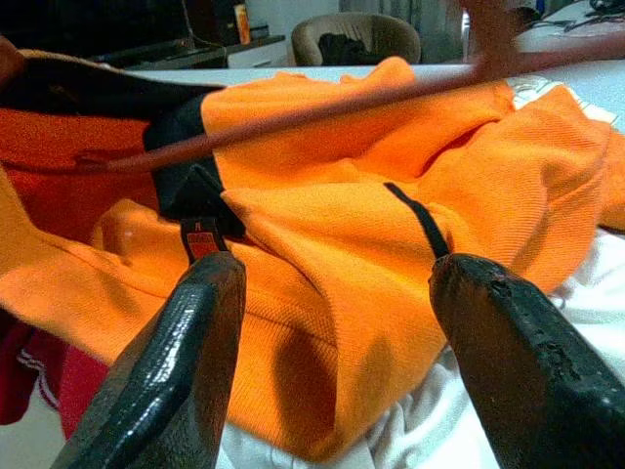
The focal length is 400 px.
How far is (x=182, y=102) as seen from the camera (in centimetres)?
21.5

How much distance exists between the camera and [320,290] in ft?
0.42

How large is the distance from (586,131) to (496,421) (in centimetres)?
16.7

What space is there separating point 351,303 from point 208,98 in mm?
153

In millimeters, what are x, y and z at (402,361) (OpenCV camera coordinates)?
(28, 40, 121)

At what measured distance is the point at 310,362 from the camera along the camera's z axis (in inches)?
4.96

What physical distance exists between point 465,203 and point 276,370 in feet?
0.35

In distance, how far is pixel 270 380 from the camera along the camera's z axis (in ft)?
0.41

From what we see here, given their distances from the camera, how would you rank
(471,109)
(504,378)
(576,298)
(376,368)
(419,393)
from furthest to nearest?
(471,109) → (576,298) → (419,393) → (376,368) → (504,378)

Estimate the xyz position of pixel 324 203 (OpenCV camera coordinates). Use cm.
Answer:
(0.5, -1.1, 16.6)

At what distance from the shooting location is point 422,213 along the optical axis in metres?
0.15

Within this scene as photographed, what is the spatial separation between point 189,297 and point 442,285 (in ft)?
0.20

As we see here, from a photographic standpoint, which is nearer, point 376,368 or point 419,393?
point 376,368

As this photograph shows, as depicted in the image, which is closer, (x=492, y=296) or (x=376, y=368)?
(x=492, y=296)

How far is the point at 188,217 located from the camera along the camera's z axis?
190 millimetres

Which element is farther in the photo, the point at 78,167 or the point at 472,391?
the point at 78,167

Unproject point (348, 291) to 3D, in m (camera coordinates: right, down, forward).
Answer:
(0.011, 0.020, 0.126)

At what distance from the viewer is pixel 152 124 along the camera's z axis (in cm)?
21.4

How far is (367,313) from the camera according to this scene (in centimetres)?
12.2

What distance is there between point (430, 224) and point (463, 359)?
0.07 m

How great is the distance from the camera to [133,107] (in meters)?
0.20

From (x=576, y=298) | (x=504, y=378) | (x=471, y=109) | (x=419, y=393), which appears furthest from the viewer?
(x=471, y=109)

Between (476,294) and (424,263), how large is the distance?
2.31 inches
